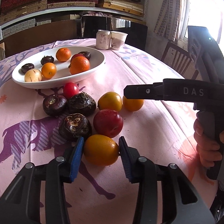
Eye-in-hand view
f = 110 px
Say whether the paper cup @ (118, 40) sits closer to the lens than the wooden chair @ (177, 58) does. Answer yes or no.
Yes.

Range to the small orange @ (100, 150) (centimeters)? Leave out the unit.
10.0

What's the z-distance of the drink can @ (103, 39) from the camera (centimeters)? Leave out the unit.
36.6

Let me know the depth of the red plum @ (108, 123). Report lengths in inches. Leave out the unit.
4.8

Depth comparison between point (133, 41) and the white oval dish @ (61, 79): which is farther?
point (133, 41)

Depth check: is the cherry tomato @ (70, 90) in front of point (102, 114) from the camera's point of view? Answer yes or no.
No.

